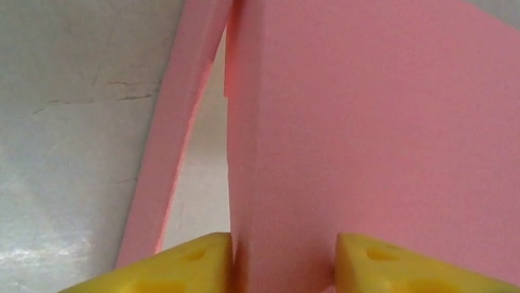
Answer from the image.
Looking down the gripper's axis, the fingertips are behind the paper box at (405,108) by 4 centimeters.
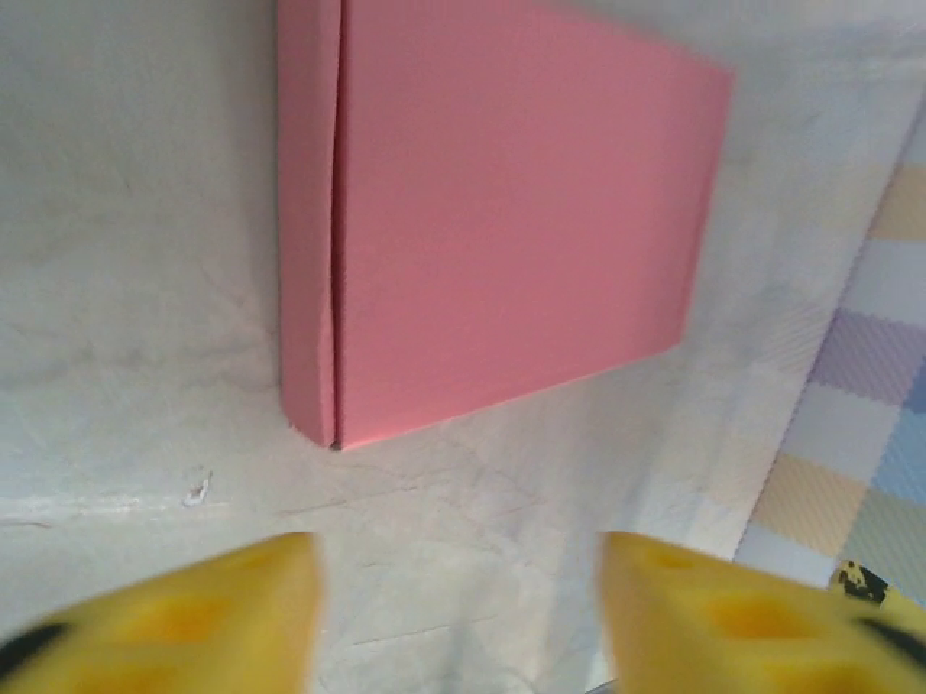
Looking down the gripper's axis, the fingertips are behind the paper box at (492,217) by 11 centimeters.
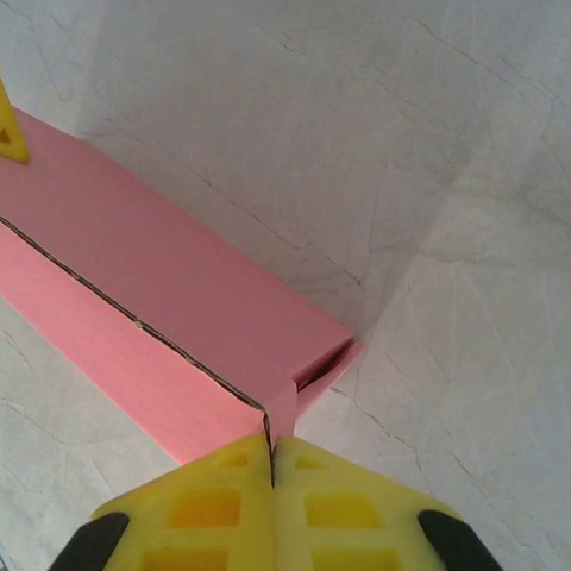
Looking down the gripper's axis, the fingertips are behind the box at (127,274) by 4 centimeters.
